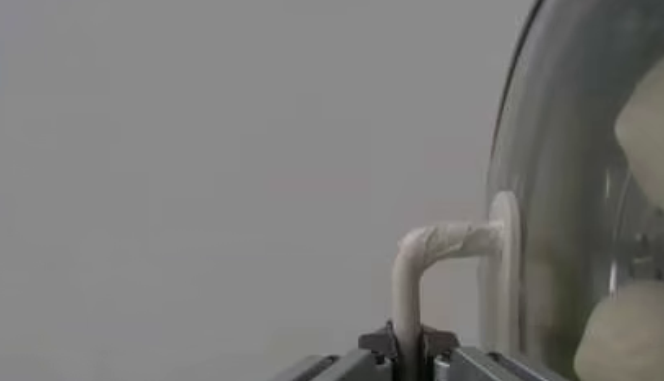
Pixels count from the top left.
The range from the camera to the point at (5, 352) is 48.4 centimeters.
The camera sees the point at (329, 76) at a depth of 55.5 centimeters.
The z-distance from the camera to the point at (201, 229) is 50.6 centimeters.
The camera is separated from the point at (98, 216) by 51.0 centimeters.
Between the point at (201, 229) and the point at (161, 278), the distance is 5.7 centimeters.
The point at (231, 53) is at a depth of 55.5 centimeters.
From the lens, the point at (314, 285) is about 50.2 centimeters away.
